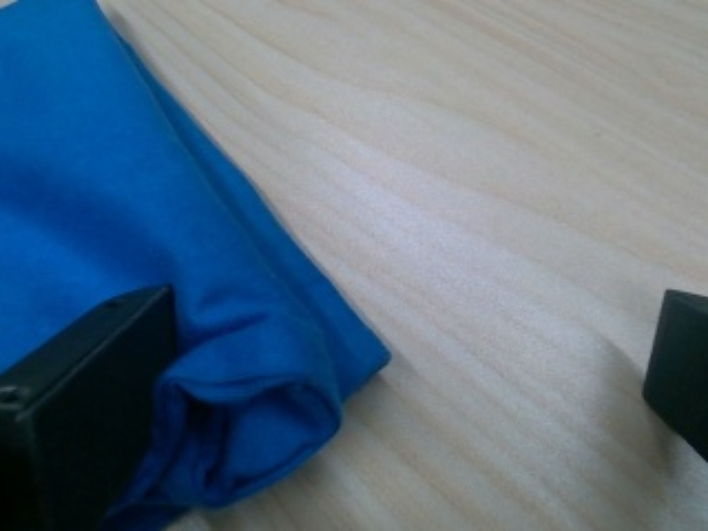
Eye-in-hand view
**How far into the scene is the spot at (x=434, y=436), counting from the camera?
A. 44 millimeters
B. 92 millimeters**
B. 92 millimeters

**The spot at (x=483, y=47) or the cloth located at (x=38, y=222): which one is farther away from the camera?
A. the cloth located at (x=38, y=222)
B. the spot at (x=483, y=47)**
B. the spot at (x=483, y=47)

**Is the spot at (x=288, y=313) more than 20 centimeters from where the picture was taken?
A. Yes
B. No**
B. No

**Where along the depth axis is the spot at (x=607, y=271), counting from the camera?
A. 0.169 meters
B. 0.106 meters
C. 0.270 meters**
B. 0.106 meters

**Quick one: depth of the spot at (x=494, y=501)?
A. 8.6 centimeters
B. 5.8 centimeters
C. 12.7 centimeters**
A. 8.6 centimeters

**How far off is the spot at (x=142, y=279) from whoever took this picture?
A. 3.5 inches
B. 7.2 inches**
A. 3.5 inches

